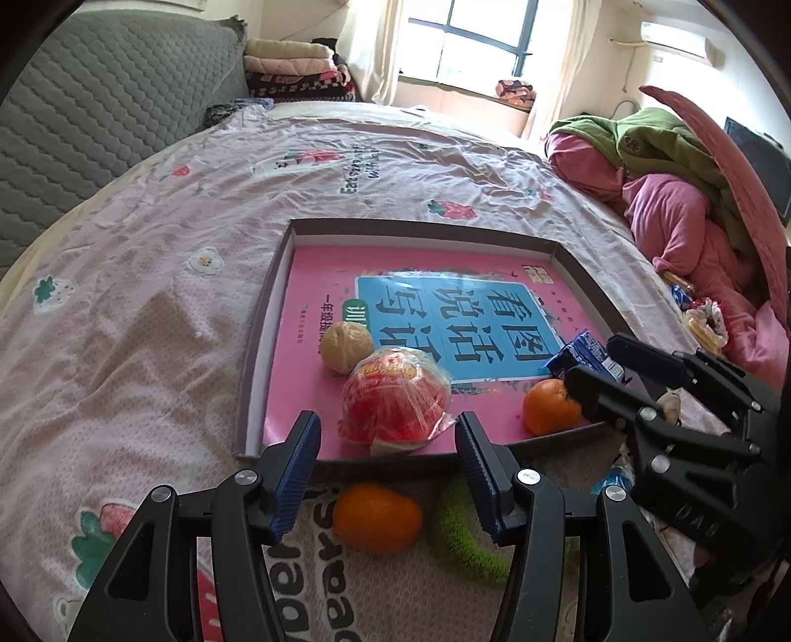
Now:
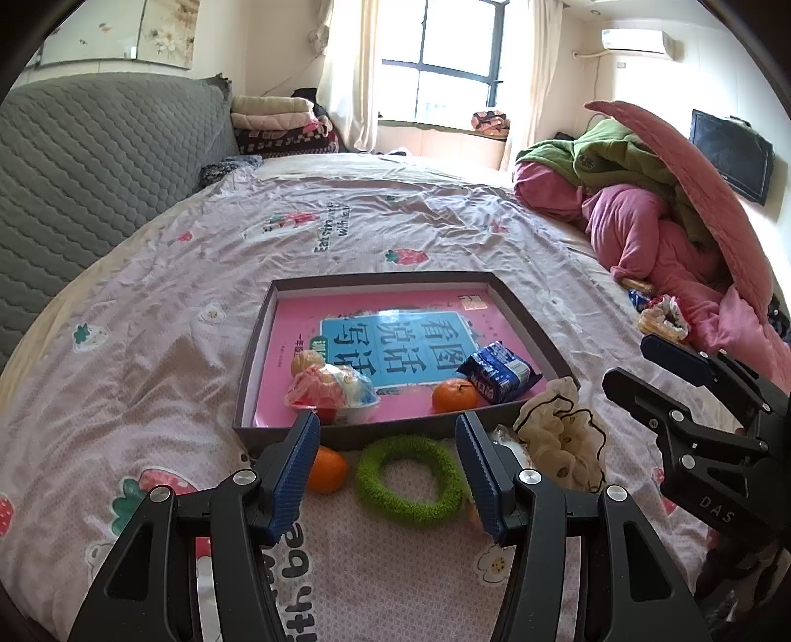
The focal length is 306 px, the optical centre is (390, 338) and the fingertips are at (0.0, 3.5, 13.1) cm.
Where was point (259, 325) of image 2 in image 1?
[271, 279]
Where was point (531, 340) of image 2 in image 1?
[609, 330]
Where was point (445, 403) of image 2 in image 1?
[551, 418]
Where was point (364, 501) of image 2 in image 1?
[445, 564]
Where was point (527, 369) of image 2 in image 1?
[622, 372]
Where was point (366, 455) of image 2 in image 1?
[449, 499]
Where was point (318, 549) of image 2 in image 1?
[376, 625]
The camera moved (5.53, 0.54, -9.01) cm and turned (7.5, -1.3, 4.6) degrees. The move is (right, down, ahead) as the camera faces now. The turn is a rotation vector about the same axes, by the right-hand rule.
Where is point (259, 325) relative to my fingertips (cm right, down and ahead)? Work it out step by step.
In image 1: (271, 279)
Lens distortion: too large to triangulate
Depth ≈ 30.3 cm
Right of the camera ≈ -14.0 cm
Down from the camera ≈ -1.4 cm
Offset = (right, down, depth) - fingertips = (-14.0, -1.4, 30.3) - (0.0, 3.5, 13.1) = (-14.0, -4.9, 17.2) cm
Would the fingertips close on that exact spot? no
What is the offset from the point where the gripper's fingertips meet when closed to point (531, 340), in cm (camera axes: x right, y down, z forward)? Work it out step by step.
In image 1: (609, 330)
Lens distortion: too large to triangulate
Depth ≈ 32.7 cm
Right of the camera ≈ 16.3 cm
Down from the camera ≈ 0.2 cm
Offset = (right, down, depth) - fingertips = (16.3, 0.2, 32.7) - (0.0, 3.5, 13.1) = (16.3, -3.3, 19.6) cm
Would the fingertips close on that exact spot? no
